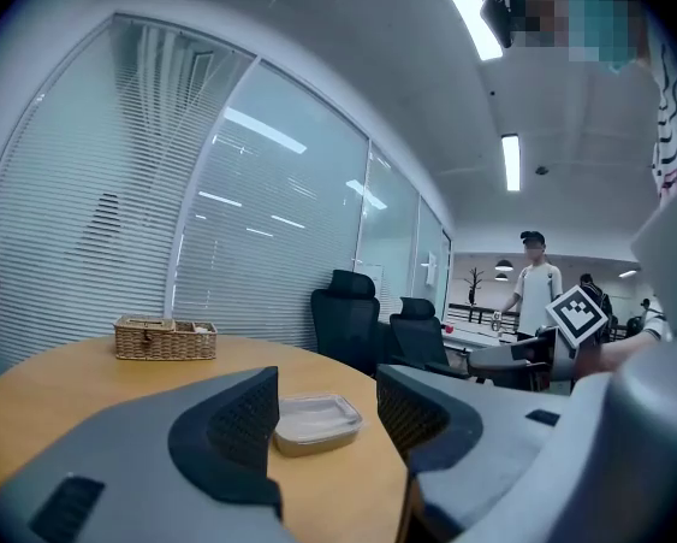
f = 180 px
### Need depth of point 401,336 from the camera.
47.9 inches.

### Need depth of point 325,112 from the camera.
44.0 inches.

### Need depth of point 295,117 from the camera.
37.6 inches.

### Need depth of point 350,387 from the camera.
19.6 inches.

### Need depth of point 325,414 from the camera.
11.9 inches.

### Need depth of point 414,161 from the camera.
86.1 inches.

